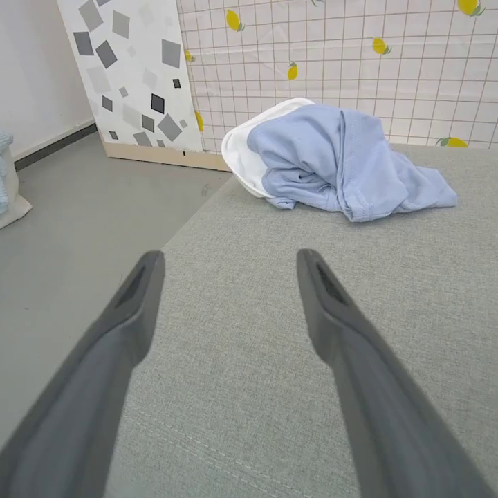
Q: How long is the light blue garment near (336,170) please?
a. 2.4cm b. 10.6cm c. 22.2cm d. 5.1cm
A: c
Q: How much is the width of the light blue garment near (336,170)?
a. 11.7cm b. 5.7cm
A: a
